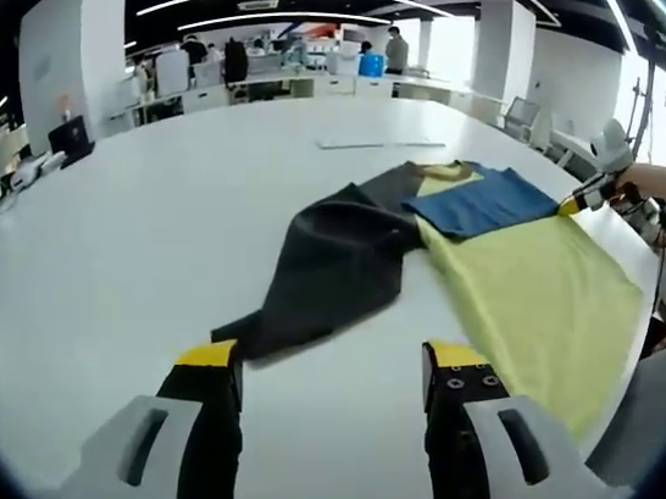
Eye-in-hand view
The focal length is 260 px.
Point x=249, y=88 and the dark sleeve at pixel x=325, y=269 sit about 3312mm from each other.
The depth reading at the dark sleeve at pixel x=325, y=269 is 224mm.
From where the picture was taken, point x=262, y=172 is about 372mm away.
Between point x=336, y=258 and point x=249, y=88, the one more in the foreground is point x=336, y=258.
